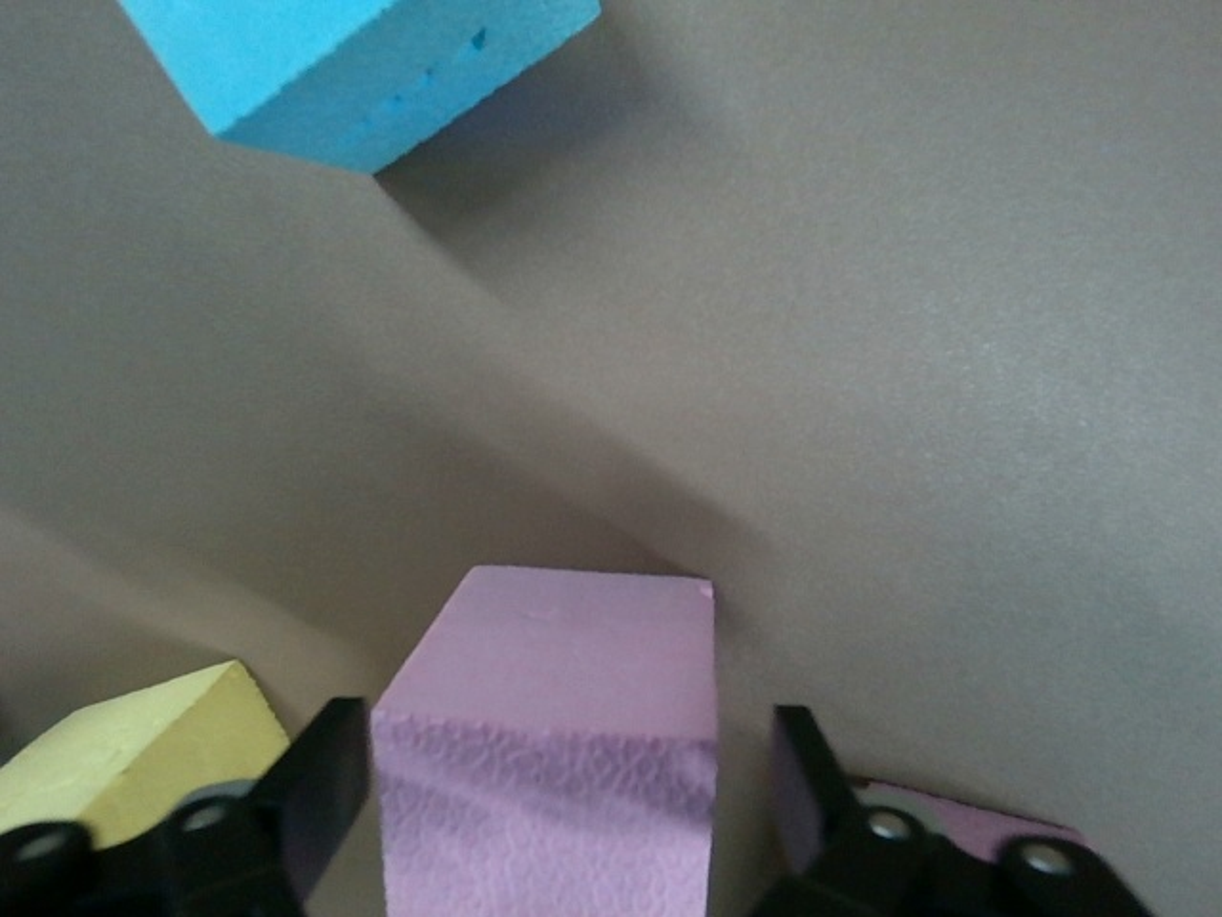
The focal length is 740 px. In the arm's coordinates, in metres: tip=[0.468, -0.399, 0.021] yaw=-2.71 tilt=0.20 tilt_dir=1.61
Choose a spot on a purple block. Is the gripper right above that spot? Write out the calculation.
Purple block: at (545, 726)
Going straight down, the gripper lands at: (570, 746)
Offset right in the picture ≈ 0.001 m
Offset up in the picture ≈ 0.031 m
Picture right, in the arm's axes = (cos(yaw), sin(yaw)) = (cos(-2.71), sin(-2.71)) = (-0.908, -0.418)
Picture up, in the arm's axes = (-sin(yaw), cos(yaw)) = (0.418, -0.908)
Move = offset right × picture right + offset up × picture up = 0.001 × (-0.908, -0.418) + 0.031 × (0.418, -0.908) = (0.012, -0.029) m
Goal = tip + move = (0.468, -0.399) + (0.012, -0.029) = (0.480, -0.428) m
Distance to move = √(0.012² + (-0.029)²) = 0.031 m
Lined up (within 0.02 m)? 0.031 ≥ 0.02, so no
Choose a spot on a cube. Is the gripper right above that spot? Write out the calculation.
Cube: at (340, 85)
Going straight down, the gripper lands at: (570, 746)
Offset right in the picture ≈ -0.027 m
Offset up in the picture ≈ 0.130 m
Picture right, in the arm's axes = (cos(yaw), sin(yaw)) = (cos(-2.71), sin(-2.71)) = (-0.908, -0.418)
Picture up, in the arm's axes = (-sin(yaw), cos(yaw)) = (0.418, -0.908)
Move = offset right × picture right + offset up × picture up = -0.027 × (-0.908, -0.418) + 0.130 × (0.418, -0.908) = (0.079, -0.107) m
Goal = tip + move = (0.468, -0.399) + (0.079, -0.107) = (0.547, -0.506) m
Distance to move = √(0.079² + (-0.107)²) = 0.133 m
Lined up (within 0.02 m)? 0.133 ≥ 0.02, so no
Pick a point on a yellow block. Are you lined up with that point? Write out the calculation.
Yellow block: at (117, 763)
Going straight down, the gripper lands at: (570, 746)
Offset right in the picture ≈ -0.102 m
Offset up in the picture ≈ -0.001 m
Picture right, in the arm's axes = (cos(yaw), sin(yaw)) = (cos(-2.71), sin(-2.71)) = (-0.908, -0.418)
Picture up, in the arm's axes = (-sin(yaw), cos(yaw)) = (0.418, -0.908)
Move = offset right × picture right + offset up × picture up = -0.102 × (-0.908, -0.418) + (-0.001) × (0.418, -0.908) = (0.092, 0.044) m
Goal = tip + move = (0.468, -0.399) + (0.092, 0.044) = (0.560, -0.355) m
Distance to move = √(0.092² + 0.044²) = 0.102 m
Lined up (within 0.02 m)? 0.102 ≥ 0.02, so no
